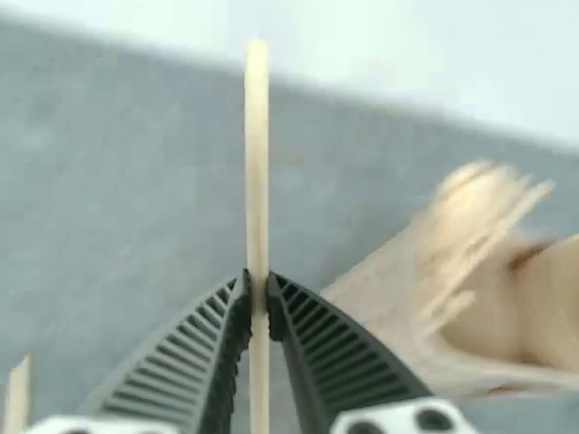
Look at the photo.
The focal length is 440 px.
### How far does the surface at column 454, row 67 sit from the surface at column 425, row 20? Measure in millimetres.
77

### How far off is the surface at column 454, row 67 from whoever took this picture? Measure in millimetres.
469

### What's the depth to the surface at column 425, row 20? Measure in millimetres.
413

### Along the viewing direction, how far away is the surface at column 429, row 199? Measure in millimetres.
467

### I need to know: is the surface at column 425, row 204 nearer the camera than the surface at column 233, row 157 is?
no

